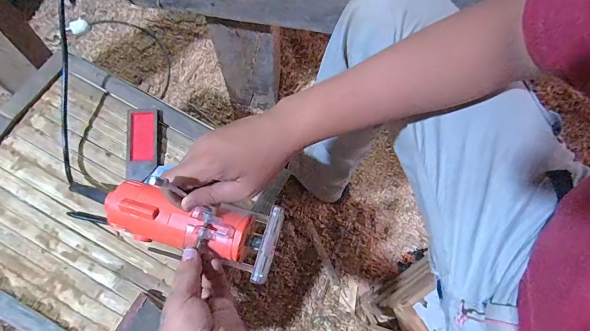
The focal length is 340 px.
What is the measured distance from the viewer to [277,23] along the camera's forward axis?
552 mm

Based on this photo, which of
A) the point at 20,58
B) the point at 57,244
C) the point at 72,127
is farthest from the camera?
the point at 20,58

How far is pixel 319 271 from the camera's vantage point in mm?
794

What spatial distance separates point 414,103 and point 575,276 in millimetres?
194

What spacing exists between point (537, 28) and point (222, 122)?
708 millimetres

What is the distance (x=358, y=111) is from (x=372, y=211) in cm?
55.9

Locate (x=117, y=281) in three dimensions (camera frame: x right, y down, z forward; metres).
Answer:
(-0.234, 0.153, 0.448)

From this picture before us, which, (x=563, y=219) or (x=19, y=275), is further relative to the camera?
(x=19, y=275)

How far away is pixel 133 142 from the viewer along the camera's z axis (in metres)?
0.488

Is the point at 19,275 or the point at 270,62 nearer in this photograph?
the point at 19,275

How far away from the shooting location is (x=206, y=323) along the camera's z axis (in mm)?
310

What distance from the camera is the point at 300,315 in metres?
0.768

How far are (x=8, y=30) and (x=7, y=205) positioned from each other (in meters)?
0.308

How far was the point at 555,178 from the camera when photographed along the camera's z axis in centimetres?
38.7

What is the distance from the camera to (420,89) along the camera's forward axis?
34.4 centimetres

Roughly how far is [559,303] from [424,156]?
208 millimetres

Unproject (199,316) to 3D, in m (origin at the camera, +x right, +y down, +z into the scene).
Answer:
(-0.087, 0.138, 0.312)

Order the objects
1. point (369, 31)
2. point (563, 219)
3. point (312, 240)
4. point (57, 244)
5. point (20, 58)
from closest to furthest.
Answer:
1. point (563, 219)
2. point (369, 31)
3. point (57, 244)
4. point (20, 58)
5. point (312, 240)

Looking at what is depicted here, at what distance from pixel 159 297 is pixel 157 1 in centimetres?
44.5

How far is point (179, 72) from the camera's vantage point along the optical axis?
0.918 meters

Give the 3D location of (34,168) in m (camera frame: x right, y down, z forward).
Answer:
(-0.368, 0.004, 0.480)

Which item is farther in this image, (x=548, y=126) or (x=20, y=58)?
(x=20, y=58)

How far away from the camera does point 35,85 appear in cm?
49.6
